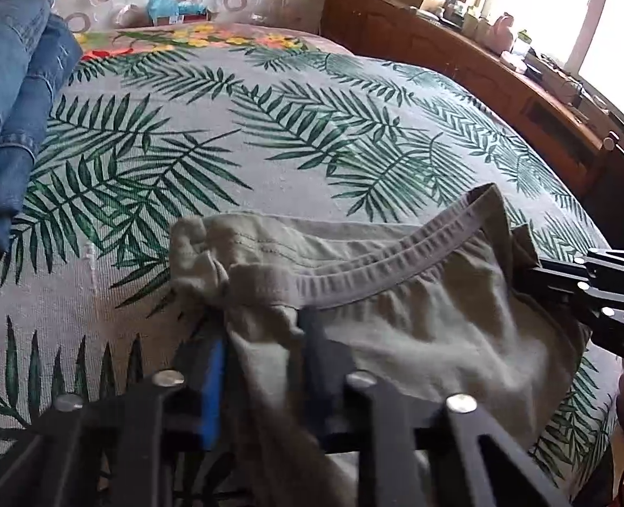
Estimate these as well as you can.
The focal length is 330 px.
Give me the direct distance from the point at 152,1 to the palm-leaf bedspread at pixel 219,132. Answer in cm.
179.5 cm.

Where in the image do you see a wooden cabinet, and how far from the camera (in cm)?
462,51, 114.8 cm

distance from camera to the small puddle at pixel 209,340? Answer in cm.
I can't find the small puddle in this picture.

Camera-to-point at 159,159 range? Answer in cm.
16.9 cm.

